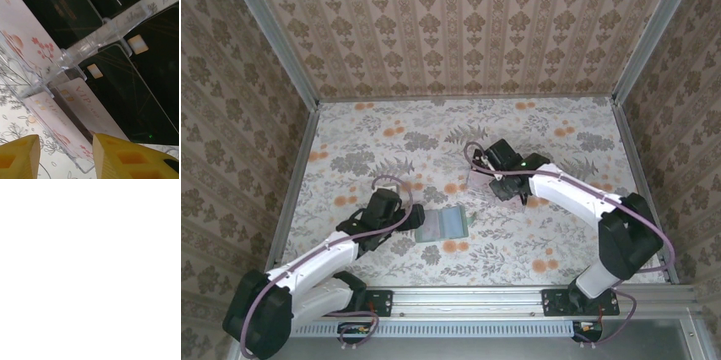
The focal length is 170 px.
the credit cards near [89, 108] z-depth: 13.1 cm
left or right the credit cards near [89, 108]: right
